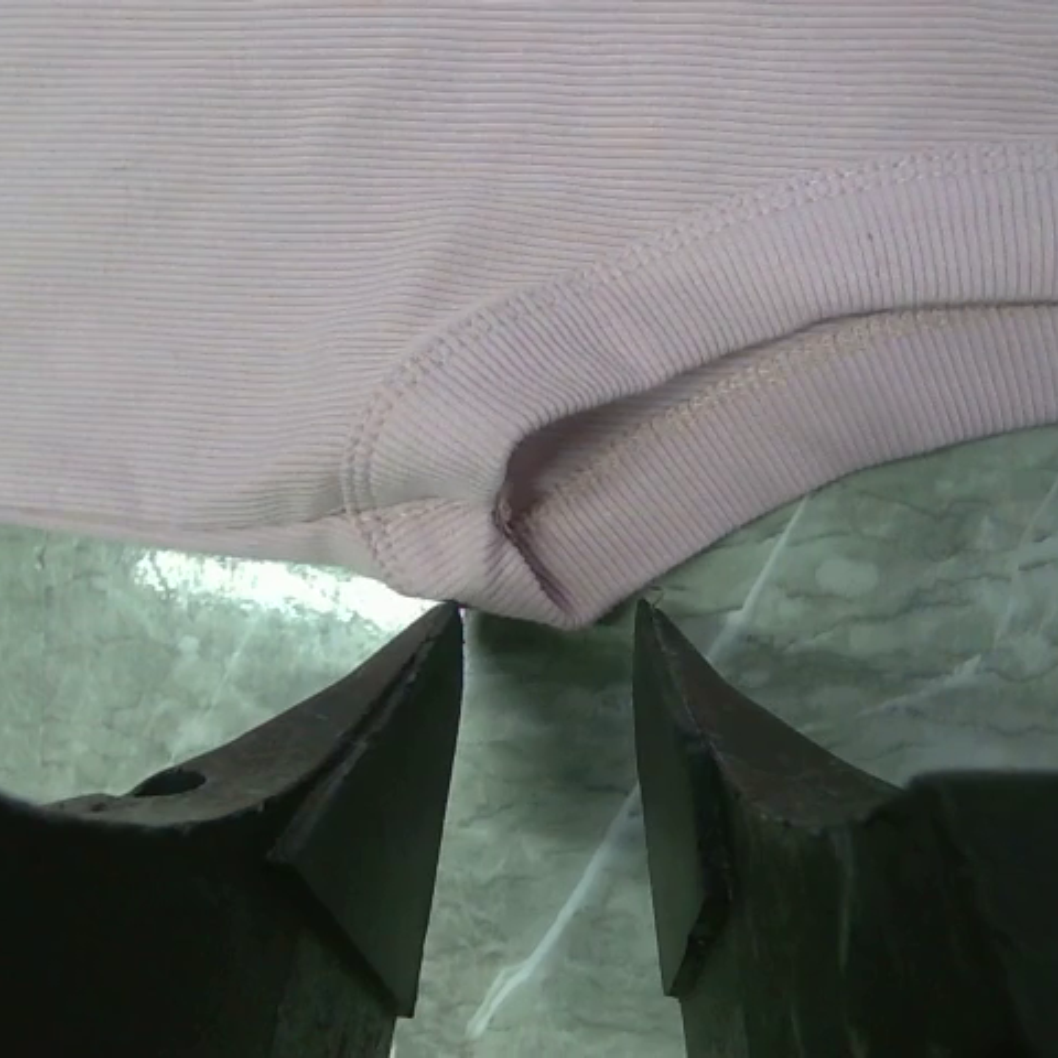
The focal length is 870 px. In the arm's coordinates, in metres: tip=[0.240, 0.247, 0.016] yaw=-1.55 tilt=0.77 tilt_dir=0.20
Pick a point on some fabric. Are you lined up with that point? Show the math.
Fabric: at (477, 303)
Going straight down, the gripper lands at: (545, 630)
Error right in the image ≈ -0.011 m
Error up in the image ≈ 0.055 m
Image right, in the arm's axes = (cos(yaw), sin(yaw)) = (cos(-1.55), sin(-1.55)) = (0.021, -1.000)
Image up, in the arm's axes = (-sin(yaw), cos(yaw)) = (1.000, 0.021)
Move = error right × image right + error up × image up = -0.011 × (0.021, -1.000) + 0.055 × (1.000, 0.021) = (0.055, 0.012) m
Target = tip + move = (0.240, 0.247) + (0.055, 0.012) = (0.295, 0.259) m
Distance to move = √(0.055² + 0.012²) = 0.056 m
Lined up (within 0.02 m)? 0.056 ≥ 0.02, so no
